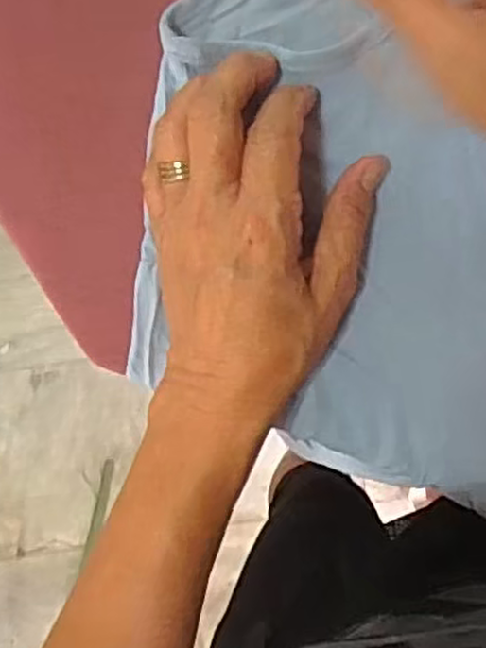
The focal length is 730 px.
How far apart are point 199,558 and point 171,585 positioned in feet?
0.048

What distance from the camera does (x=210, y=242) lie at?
28.4cm

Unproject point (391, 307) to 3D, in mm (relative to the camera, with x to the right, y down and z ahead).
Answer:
(68, -8, 331)

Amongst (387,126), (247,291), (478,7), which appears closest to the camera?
(478,7)

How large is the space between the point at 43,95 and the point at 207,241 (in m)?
0.112

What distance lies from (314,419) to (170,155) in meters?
0.140

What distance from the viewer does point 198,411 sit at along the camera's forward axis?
0.305 meters

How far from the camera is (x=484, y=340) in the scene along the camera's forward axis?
1.091 feet

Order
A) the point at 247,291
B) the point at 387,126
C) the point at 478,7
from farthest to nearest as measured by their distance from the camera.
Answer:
the point at 387,126 → the point at 247,291 → the point at 478,7

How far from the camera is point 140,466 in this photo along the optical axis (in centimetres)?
31.9

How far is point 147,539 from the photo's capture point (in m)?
0.305

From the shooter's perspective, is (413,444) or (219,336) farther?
(413,444)

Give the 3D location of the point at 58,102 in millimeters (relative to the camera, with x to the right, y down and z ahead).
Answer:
(-84, -101, 327)

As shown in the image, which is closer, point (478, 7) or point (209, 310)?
point (478, 7)

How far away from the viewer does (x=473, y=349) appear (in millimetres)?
333

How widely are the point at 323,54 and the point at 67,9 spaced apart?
11.5 centimetres

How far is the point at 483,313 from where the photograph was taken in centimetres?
32.9

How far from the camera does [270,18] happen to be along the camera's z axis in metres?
0.309

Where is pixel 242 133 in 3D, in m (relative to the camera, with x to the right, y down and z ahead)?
(0.000, -0.077, 0.288)

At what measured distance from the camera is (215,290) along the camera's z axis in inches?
11.42

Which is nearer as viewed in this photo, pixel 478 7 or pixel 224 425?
pixel 478 7

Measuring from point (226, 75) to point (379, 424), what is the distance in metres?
0.172

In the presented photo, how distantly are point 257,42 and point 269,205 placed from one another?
0.086 m
